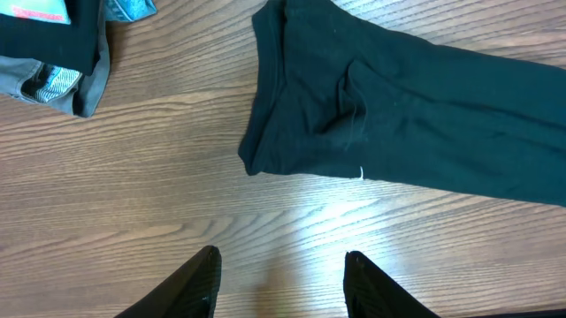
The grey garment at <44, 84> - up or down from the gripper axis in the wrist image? up
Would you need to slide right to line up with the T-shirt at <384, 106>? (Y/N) Y
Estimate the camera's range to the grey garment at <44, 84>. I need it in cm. about 27.2 cm
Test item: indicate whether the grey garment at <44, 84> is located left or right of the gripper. left
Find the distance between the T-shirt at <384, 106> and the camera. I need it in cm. about 31.4 cm
